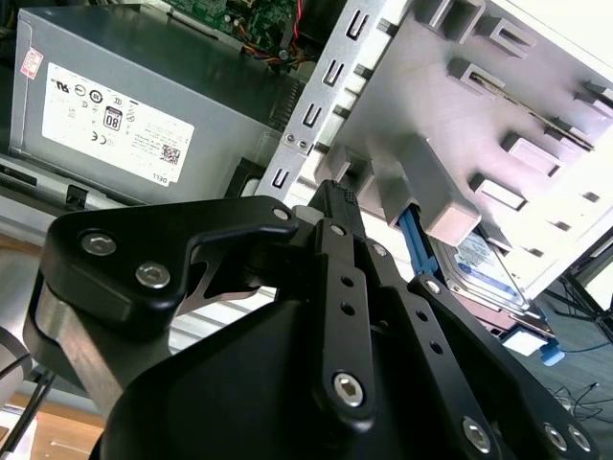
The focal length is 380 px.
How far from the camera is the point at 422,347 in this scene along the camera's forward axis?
0.082 meters

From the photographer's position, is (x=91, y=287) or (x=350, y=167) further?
(x=350, y=167)

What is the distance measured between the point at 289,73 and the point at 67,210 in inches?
8.00

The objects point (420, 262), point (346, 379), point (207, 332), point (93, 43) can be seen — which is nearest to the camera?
point (346, 379)

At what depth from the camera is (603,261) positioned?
1.265m

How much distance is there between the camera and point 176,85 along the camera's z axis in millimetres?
193

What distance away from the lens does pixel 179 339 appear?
523 millimetres

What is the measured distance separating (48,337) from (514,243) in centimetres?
44.9

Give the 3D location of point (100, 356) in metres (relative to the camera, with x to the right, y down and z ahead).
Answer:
(-0.037, 0.023, 0.068)

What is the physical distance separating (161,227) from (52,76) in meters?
0.162

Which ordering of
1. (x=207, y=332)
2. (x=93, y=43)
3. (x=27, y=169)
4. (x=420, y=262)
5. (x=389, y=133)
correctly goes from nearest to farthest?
1. (x=93, y=43)
2. (x=27, y=169)
3. (x=420, y=262)
4. (x=389, y=133)
5. (x=207, y=332)

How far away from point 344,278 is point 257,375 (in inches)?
1.43

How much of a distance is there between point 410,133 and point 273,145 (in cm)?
19.3

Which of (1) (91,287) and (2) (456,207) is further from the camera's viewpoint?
(2) (456,207)

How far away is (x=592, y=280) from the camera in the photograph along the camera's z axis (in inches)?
50.97

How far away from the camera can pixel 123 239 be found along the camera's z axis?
0.080 metres

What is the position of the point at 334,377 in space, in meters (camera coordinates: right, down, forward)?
(0.005, 0.026, 0.066)

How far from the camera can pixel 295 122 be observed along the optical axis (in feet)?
0.608

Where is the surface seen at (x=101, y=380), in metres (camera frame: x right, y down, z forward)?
(-0.038, 0.028, 0.069)

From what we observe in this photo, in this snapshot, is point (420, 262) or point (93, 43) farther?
point (420, 262)

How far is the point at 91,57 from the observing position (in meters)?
0.187

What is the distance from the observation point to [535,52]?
313 mm
